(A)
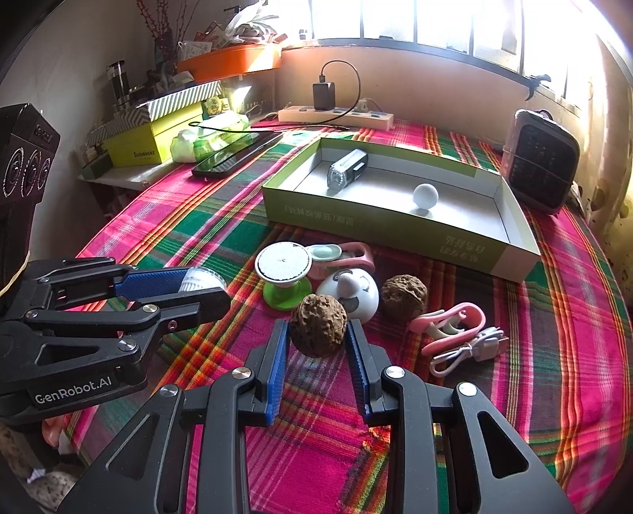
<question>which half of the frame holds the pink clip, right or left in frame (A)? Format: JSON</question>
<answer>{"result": "right"}</answer>
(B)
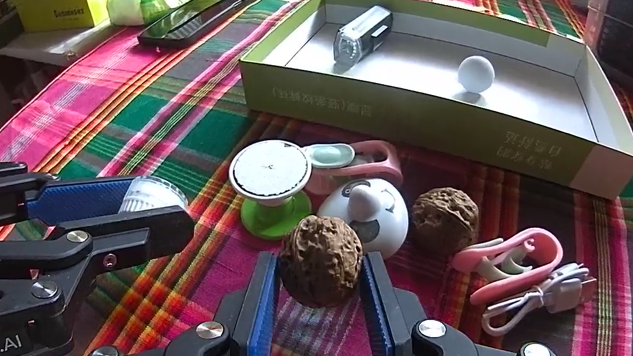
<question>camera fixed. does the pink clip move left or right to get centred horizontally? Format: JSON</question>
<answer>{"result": "left"}</answer>
